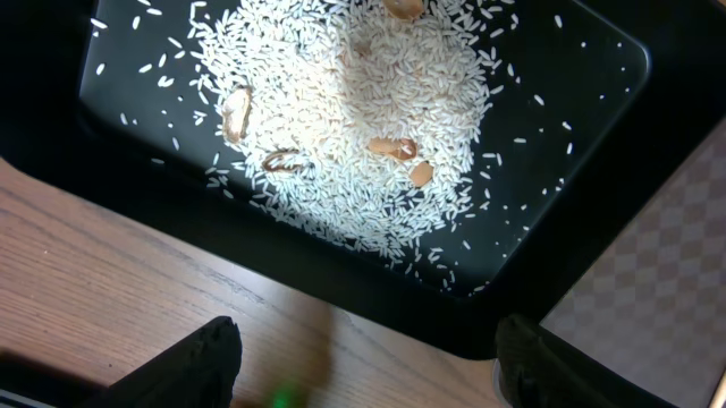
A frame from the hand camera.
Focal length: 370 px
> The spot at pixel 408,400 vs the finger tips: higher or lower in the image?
The spot at pixel 408,400 is lower in the image.
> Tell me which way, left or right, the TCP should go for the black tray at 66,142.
Hmm, left.
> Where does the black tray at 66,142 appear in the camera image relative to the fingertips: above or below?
The black tray at 66,142 appears above the fingertips in the camera image.
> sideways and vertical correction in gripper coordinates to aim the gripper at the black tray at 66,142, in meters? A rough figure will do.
The gripper should go 0.15m to the left and 0.02m up.
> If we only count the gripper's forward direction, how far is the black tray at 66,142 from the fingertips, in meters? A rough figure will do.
0.10m from the fingertips.
